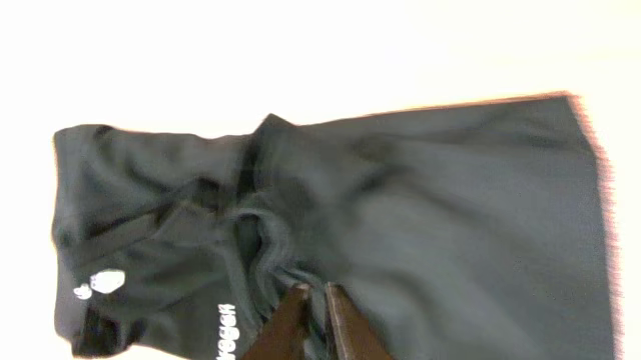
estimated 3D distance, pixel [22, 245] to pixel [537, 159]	0.452 m
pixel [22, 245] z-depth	0.328 m
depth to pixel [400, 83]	0.193 m
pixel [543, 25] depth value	0.167 m
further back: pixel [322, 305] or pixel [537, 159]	pixel [322, 305]
